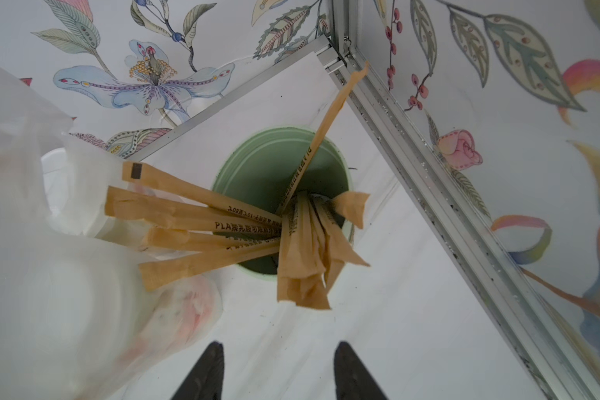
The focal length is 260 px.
hmm, the mint-green cup... left of my hand or right?

Left

Verify: TCP axis passes within 4 centimetres of the printed brown stick @ <141, 173>. Write 1 for yes and 0 for no.

0

how far forward along the gripper's pointing direction is the printed brown stick @ <141, 173> relative to the finger tips
I need it in cm.

About 8.7 centimetres

How far should I advance the hand so its fingertips are level with the mint-green cup (cm)?

About 16.1 centimetres

Up or down in the image to point at the mint-green cup?

Up

